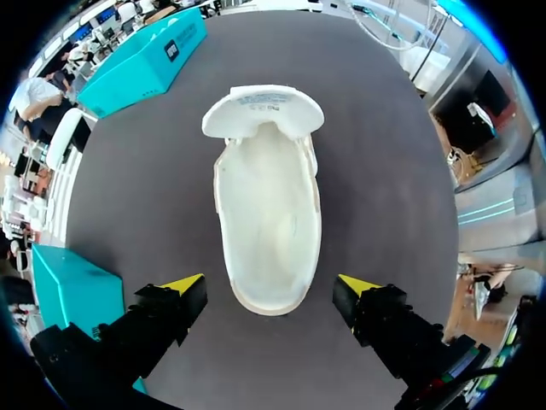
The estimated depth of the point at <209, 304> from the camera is 215 mm.
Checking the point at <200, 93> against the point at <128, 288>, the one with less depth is the point at <128, 288>.
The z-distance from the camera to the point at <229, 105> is 89 mm.
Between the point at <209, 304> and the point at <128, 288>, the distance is 165 mm.
